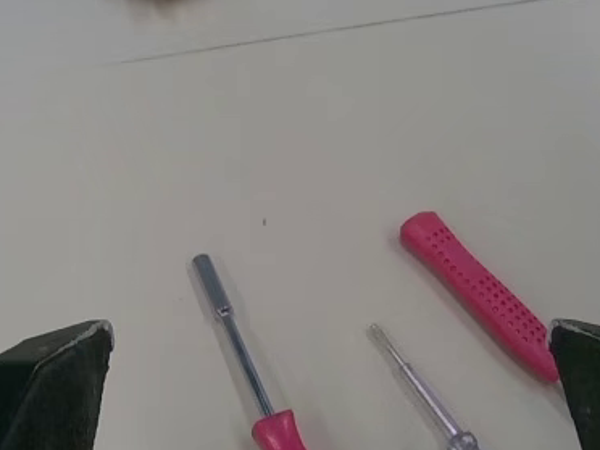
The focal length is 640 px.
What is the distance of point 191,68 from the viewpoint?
396 mm

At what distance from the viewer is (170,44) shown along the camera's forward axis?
1.339ft

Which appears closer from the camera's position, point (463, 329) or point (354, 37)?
point (463, 329)

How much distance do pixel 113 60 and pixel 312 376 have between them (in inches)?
9.30

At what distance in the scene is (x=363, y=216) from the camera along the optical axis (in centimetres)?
33.5

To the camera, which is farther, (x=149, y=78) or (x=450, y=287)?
(x=149, y=78)

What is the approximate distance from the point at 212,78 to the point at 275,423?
0.745 feet

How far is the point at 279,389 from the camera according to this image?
0.271 metres

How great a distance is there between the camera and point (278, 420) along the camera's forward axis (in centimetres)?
24.5

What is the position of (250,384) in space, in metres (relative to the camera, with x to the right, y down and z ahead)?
(-0.020, 0.068, 0.267)

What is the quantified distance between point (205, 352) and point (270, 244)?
0.067 metres

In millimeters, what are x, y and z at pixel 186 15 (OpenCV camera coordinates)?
(-74, -137, 426)

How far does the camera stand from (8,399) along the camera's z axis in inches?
2.61

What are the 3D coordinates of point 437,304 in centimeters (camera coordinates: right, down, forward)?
(6.6, 3.8, 30.4)

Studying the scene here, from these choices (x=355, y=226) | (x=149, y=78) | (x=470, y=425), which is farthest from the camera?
(x=149, y=78)

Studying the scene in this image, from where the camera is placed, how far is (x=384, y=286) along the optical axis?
0.309m

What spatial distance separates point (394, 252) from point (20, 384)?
0.266 m

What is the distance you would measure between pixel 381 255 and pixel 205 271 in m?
0.089

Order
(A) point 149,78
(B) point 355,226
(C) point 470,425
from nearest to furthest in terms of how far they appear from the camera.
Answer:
1. (C) point 470,425
2. (B) point 355,226
3. (A) point 149,78

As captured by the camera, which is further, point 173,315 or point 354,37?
point 354,37

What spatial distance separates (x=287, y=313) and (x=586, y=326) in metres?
0.206

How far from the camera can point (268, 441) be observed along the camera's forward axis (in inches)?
9.41

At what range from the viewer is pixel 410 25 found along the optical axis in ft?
1.449
